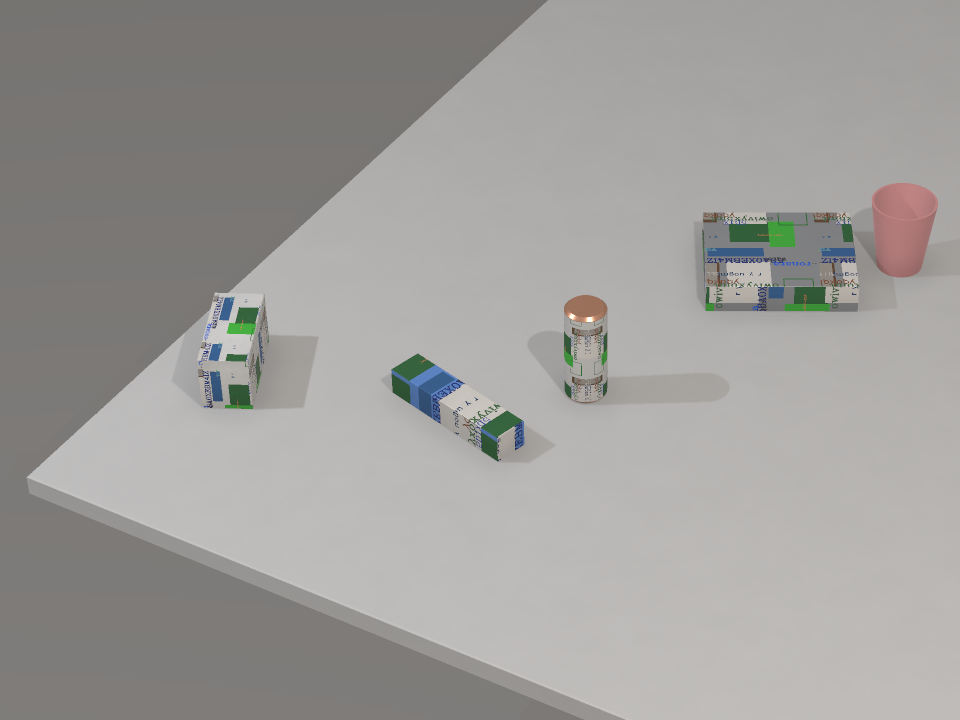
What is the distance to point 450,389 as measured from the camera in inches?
124.34

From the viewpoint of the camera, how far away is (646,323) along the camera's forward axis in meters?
3.314

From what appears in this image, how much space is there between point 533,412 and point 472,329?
0.186 meters

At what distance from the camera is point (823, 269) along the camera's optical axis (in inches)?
131.00

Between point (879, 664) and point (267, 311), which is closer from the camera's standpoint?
point (879, 664)

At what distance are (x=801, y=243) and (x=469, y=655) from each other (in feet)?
2.722

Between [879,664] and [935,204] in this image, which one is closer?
[879,664]

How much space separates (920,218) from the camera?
10.850ft

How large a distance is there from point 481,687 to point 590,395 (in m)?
0.763

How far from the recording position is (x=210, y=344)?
10.433ft

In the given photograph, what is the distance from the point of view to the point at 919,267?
3.378 meters

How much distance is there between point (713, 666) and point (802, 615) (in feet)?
0.428

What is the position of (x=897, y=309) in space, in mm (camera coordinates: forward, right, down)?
(3323, 539, -65)

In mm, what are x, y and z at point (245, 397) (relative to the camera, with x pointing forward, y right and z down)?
(3188, -290, 46)

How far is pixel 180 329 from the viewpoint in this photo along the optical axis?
4.488 m

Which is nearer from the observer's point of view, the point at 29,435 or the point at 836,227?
the point at 836,227

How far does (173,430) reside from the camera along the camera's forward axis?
10.406ft
